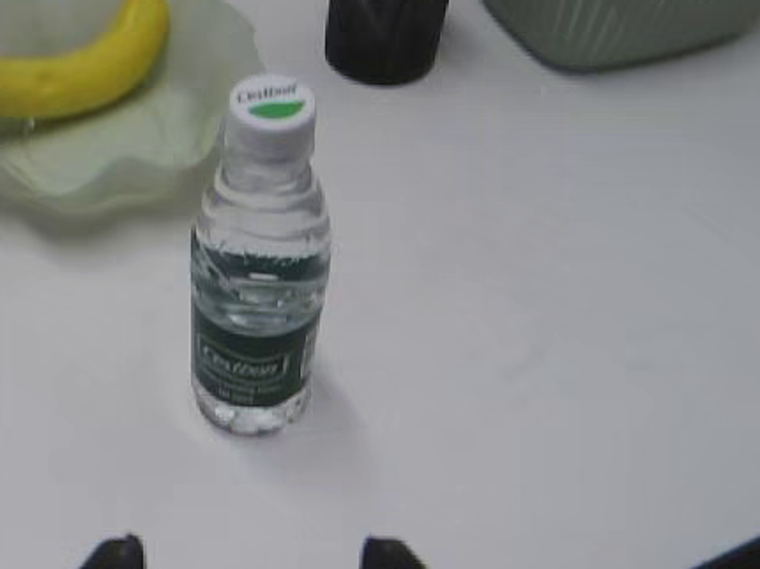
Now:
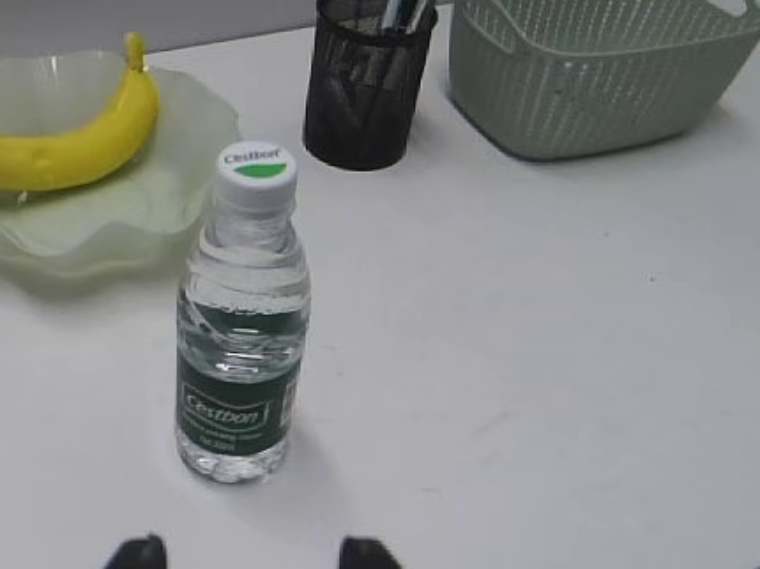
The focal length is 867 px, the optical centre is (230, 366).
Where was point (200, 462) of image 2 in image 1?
[218, 413]
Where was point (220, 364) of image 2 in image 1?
[236, 317]
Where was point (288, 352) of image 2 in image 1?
[309, 300]
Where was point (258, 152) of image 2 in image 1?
[274, 89]
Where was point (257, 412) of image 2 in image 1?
[276, 364]
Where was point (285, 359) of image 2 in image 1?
[305, 308]
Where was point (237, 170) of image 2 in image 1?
[252, 111]
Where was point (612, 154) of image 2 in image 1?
[658, 61]
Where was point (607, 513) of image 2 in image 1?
[642, 457]
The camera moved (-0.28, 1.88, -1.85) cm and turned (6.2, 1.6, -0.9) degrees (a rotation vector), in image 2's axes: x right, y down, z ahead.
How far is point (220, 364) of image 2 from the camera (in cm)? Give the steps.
Match in image 1: (236, 317)
Lens distortion: small
With the camera's turn undone = (236, 317) rotated by (-6.2, -1.6, 0.9) degrees = (212, 411)
Shift in y = 411 - 364 = 47 px
Pixels from centre = 411 - 366 = 45 px
Depth = (focal length * move down - pixels from centre * move ahead) / shift = (867 * 1.88 - 45 * (-1.85)) / 47 = (1629.96 - (-83.25)) / 47 = 1713.21 / 47 = 36.5 cm
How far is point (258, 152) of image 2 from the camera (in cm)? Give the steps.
Match in image 1: (274, 89)
Lens distortion: small
With the camera's turn undone = (274, 89) rotated by (-6.2, -1.6, 0.9) degrees = (252, 190)
Shift in y = 190 - 152 = 38 px
Pixels from centre = 190 - 366 = -176 px
Depth = (focal length * move down - pixels from centre * move ahead) / shift = (867 * 1.88 - (-176) * (-1.85)) / 38 = (1629.96 - 325.6) / 38 = 1304.36 / 38 = 34.3 cm
